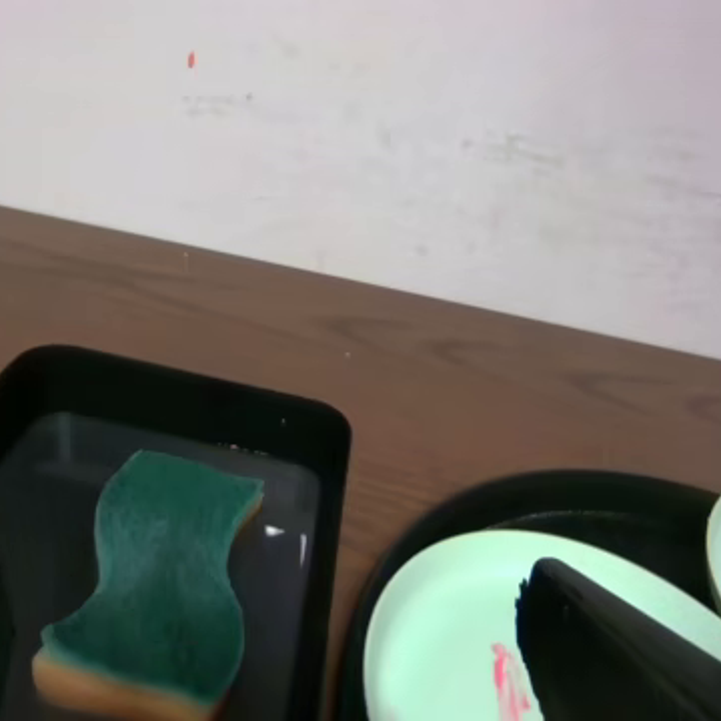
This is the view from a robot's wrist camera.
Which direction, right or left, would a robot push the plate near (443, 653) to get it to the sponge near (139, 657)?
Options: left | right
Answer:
left
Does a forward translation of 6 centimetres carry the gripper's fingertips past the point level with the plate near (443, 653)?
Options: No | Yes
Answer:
No
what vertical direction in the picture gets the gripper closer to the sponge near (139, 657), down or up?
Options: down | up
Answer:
down
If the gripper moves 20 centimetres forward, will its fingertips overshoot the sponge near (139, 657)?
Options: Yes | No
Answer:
Yes
